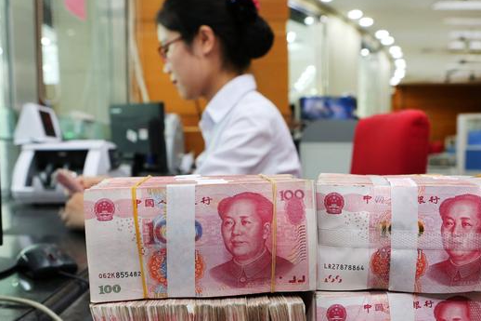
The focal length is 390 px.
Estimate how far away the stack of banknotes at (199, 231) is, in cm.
44.2
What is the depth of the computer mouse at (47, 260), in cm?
70.6
